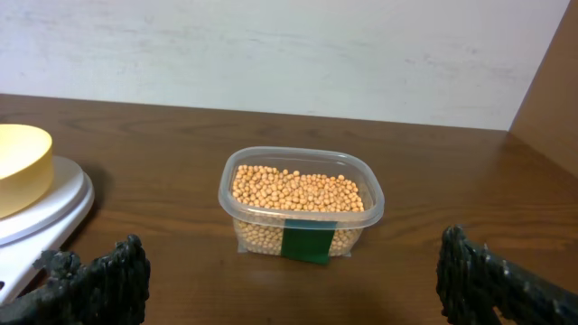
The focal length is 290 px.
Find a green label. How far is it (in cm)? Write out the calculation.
Pixel: (305, 244)
Edge pixels: (282, 235), (330, 243)
Apparent size = sqrt((330 - 282)^2 + (243 - 235)^2) = 49 px
True size ≈ 4.6 cm
Distance from the camera = focal length * true size / apparent size = 290 * 4.6 / 49 = 27.2 cm
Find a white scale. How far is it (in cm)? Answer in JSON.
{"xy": [37, 229], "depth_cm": 26.6}
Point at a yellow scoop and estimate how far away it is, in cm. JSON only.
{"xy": [27, 171], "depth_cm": 25.7}
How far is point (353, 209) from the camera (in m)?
0.30
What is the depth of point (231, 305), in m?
0.25
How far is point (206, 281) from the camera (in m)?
0.27
